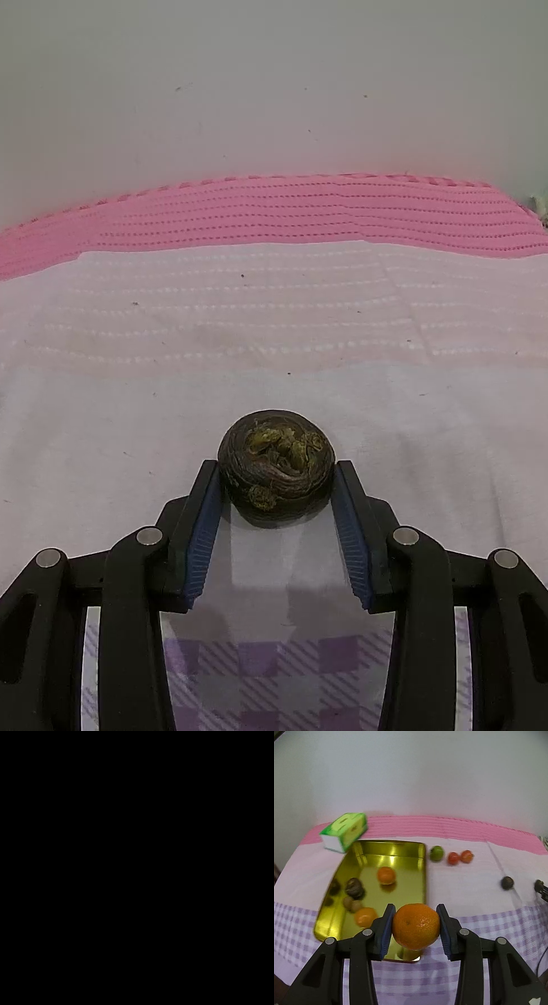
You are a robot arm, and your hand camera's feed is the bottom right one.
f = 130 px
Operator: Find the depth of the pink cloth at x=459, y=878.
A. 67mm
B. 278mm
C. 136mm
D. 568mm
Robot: B. 278mm
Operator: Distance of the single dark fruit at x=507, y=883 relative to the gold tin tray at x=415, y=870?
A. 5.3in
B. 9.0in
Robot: B. 9.0in
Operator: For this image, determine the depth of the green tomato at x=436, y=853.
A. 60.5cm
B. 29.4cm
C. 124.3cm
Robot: B. 29.4cm
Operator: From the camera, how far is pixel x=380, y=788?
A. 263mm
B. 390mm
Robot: B. 390mm
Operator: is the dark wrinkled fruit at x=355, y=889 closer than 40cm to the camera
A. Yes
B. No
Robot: A. Yes
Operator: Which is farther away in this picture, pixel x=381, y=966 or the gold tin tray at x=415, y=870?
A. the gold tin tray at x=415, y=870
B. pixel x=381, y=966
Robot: A. the gold tin tray at x=415, y=870
